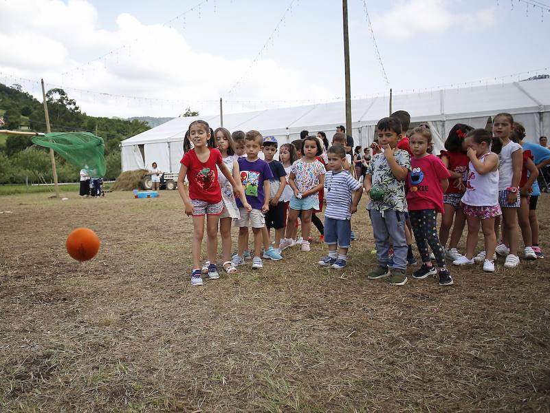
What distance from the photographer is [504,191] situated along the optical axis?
4897 mm

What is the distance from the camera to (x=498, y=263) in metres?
4.99

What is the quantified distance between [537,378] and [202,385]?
1979 mm

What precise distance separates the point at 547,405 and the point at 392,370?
807 millimetres

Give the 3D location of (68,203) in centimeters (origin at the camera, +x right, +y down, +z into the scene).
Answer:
(-839, -13, 1634)

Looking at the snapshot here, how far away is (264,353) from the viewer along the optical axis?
282 cm

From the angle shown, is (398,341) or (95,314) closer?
(398,341)

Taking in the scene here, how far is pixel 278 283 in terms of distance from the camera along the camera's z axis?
4.49m

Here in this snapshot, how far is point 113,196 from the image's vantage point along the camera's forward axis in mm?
20874

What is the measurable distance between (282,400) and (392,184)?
2.84m

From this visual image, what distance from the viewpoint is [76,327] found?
3.38m

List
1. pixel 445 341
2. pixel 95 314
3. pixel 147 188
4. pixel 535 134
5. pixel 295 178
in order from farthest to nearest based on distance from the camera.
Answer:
pixel 147 188 → pixel 535 134 → pixel 295 178 → pixel 95 314 → pixel 445 341

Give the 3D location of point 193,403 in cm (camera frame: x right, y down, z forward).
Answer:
(-46, 110, 225)

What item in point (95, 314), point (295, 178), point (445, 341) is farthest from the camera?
point (295, 178)

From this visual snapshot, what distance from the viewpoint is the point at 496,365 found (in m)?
2.52

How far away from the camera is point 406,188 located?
4603mm

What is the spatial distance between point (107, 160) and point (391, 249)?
4265 cm

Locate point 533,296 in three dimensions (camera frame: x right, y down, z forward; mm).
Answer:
(2388, 827, 3703)

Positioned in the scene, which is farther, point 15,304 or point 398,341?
point 15,304

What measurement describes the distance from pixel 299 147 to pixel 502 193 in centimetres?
361

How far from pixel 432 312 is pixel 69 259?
5110mm

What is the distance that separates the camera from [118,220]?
34.3 feet

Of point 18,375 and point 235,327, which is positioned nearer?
point 18,375
